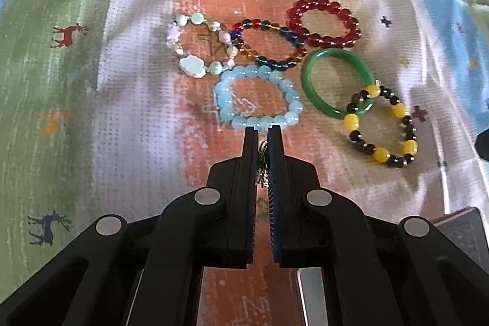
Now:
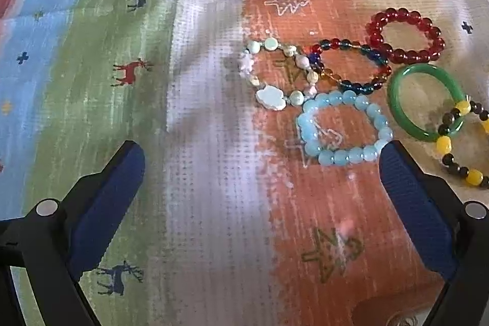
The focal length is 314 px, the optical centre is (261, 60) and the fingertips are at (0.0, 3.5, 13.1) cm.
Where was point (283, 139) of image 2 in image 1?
[200, 104]
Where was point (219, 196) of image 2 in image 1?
[140, 152]
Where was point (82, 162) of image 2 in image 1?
[19, 118]
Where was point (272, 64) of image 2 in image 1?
[197, 37]
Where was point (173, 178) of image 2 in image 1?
[100, 133]
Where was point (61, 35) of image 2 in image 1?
out of view
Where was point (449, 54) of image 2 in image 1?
[364, 43]
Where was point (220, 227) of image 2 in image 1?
[140, 180]
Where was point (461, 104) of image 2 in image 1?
[371, 88]
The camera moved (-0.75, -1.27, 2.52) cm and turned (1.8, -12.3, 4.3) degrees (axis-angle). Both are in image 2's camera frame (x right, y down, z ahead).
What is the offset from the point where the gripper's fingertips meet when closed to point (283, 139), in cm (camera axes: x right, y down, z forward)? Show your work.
Match in image 1: (200, 104)
Lens distortion: small
Corrected for the turn = (200, 104) rotated by (-1.8, 12.3, -4.3) degrees = (272, 115)
Parallax in y = 115 − 139 = -24 px
Pixels from centre = 115 − 60 = 55 px
Depth = (focal length × move down − pixels from centre × move ahead) / parallax = (314 × (-1.27) − 55 × 2.52) / (-24) = (-398.78 − 138.6) / (-24) = -537.38 / (-24) = 22.4 cm
Right of the camera ≈ 1.6 cm
Down from the camera ≈ 5.8 cm
From the fingertips = (right, down, depth) − fingertips = (1.6, 5.8, 22.4) − (0.0, 3.5, 13.1) = (1.6, 2.3, 9.3) cm
Between the fingers? no
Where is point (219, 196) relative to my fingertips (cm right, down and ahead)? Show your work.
Match in image 1: (140, 152)
Lens distortion: too large to triangulate
Estimated depth ≈ 19.1 cm
Right of the camera ≈ -2.8 cm
Down from the camera ≈ 8.9 cm
From the fingertips = (right, down, depth) − fingertips = (-2.8, 8.9, 19.1) − (0.0, 3.5, 13.1) = (-2.8, 5.4, 6.0) cm
Between the fingers? no
